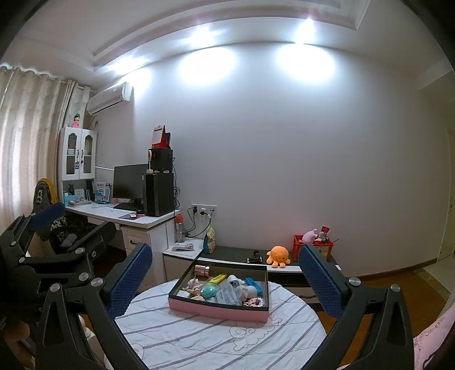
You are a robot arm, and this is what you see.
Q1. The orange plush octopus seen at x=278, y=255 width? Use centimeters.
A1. Roughly 15.0 cm

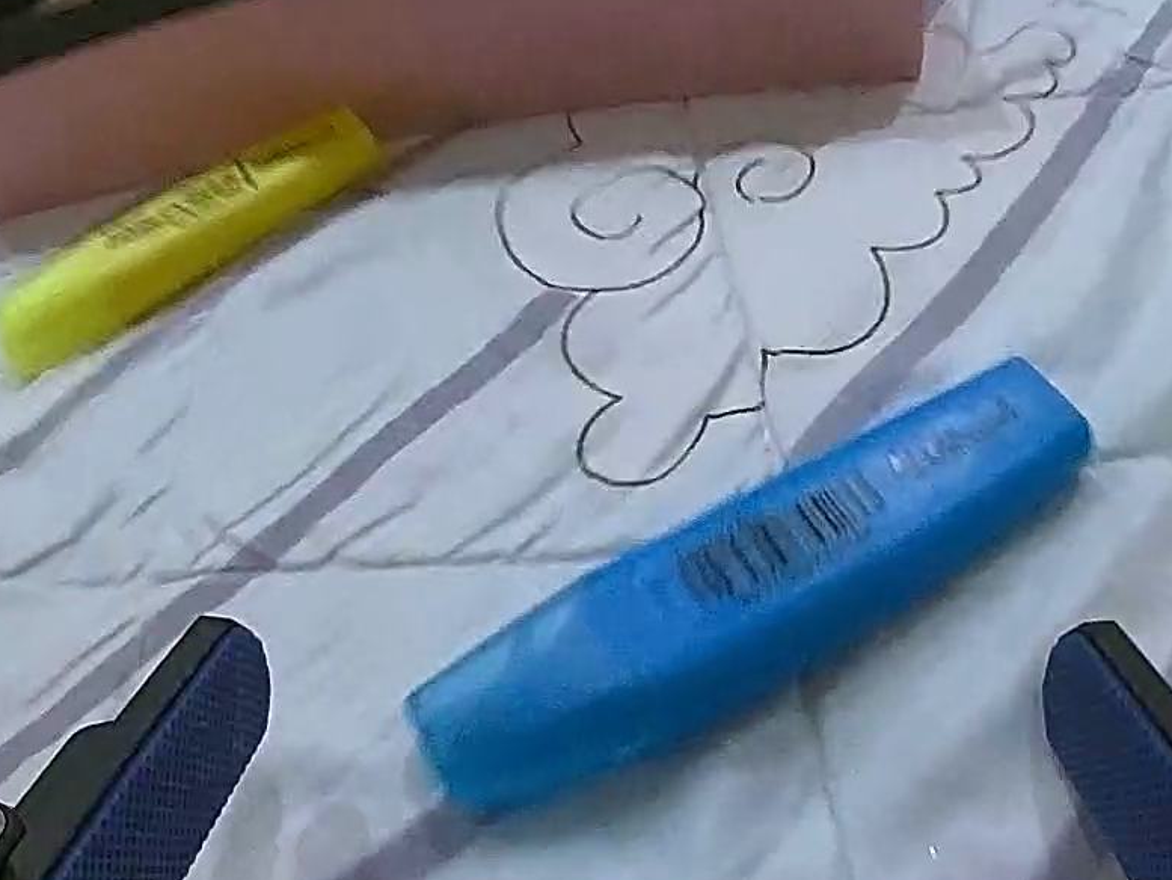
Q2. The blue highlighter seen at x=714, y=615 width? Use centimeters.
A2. Roughly 2.5 cm

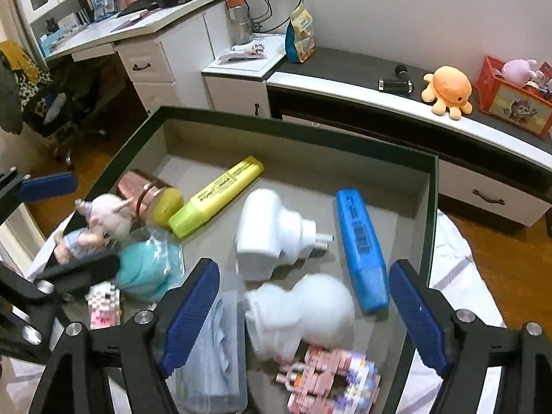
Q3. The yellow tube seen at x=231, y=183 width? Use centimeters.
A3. Roughly 2.4 cm

